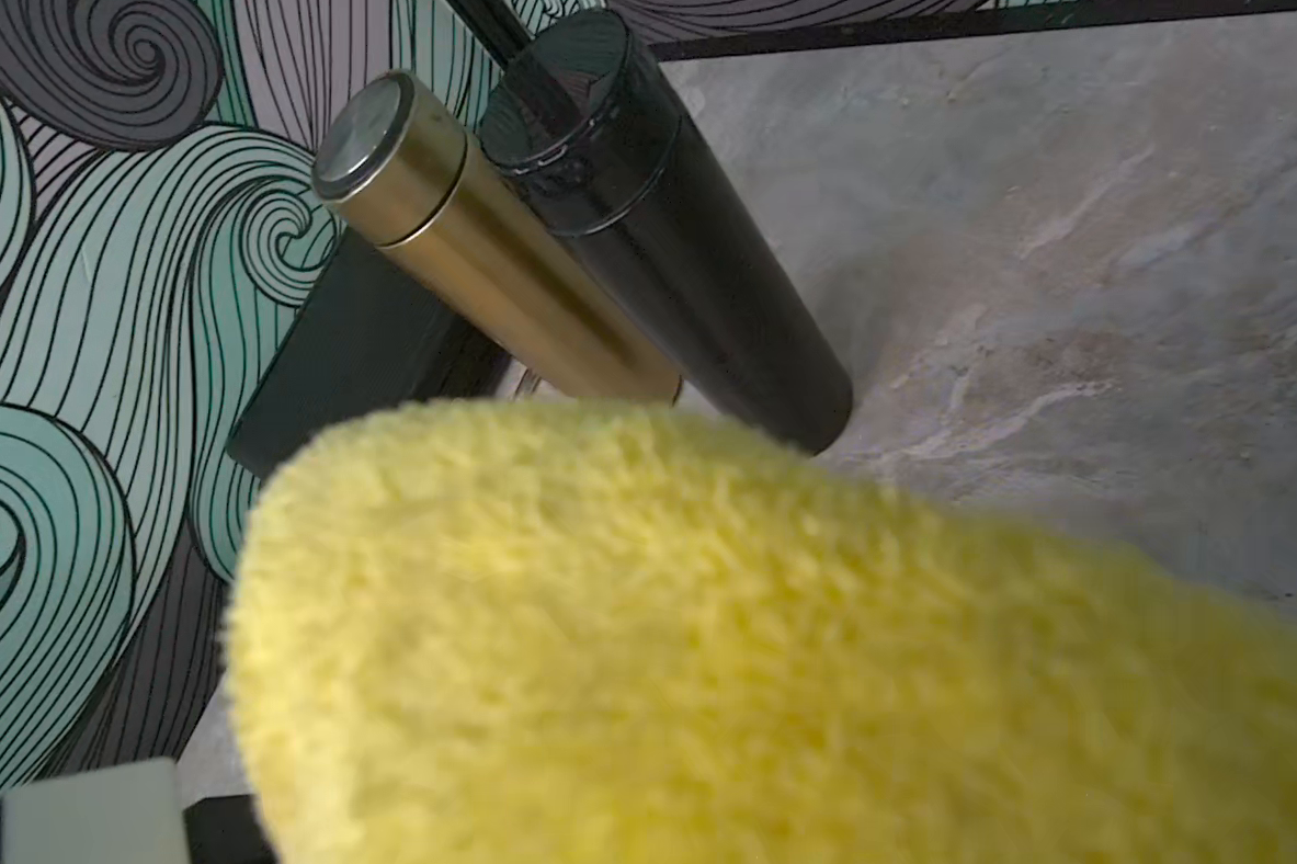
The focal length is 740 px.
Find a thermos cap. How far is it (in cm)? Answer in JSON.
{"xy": [387, 166], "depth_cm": 29.5}
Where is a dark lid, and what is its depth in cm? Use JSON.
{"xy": [584, 111], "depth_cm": 22.8}
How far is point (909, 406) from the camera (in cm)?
38.6
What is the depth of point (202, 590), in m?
0.637
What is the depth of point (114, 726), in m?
0.612
